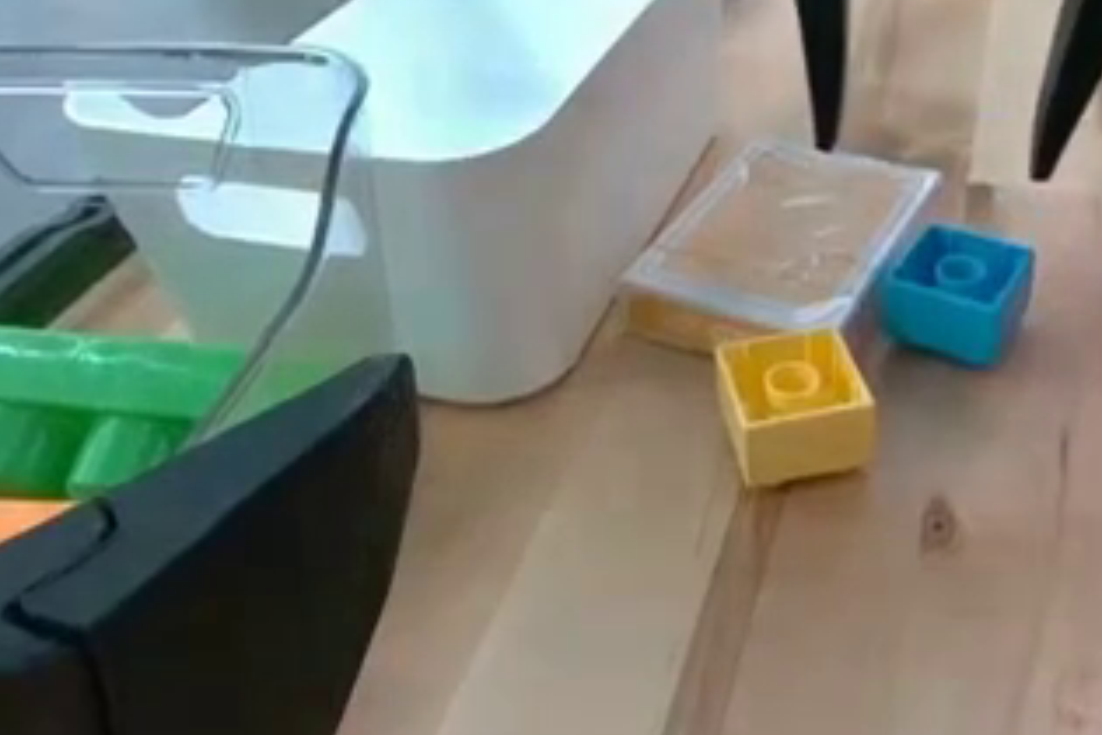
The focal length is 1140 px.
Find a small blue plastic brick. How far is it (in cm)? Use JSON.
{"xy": [953, 295], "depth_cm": 30.0}
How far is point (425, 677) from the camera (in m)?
0.24
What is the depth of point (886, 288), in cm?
30.9
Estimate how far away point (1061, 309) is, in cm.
32.6
